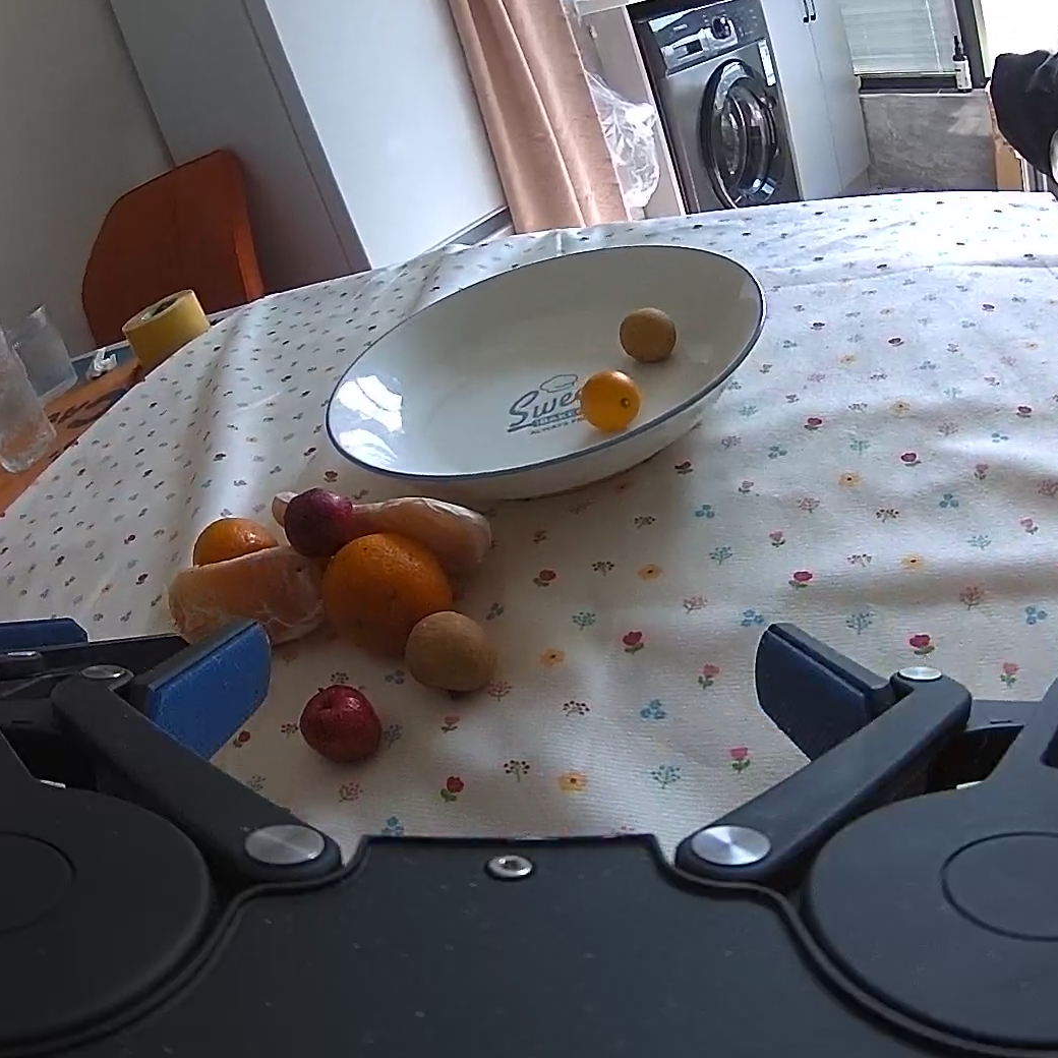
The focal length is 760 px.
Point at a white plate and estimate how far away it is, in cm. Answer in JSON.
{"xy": [462, 403], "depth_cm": 38.4}
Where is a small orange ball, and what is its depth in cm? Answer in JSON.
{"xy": [230, 536], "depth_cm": 29.3}
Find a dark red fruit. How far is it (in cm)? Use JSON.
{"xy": [337, 720], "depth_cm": 21.8}
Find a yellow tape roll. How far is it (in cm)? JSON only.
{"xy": [168, 325], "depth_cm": 65.2}
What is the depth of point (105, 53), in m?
1.24
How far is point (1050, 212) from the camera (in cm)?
38.6
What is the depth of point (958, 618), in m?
0.19
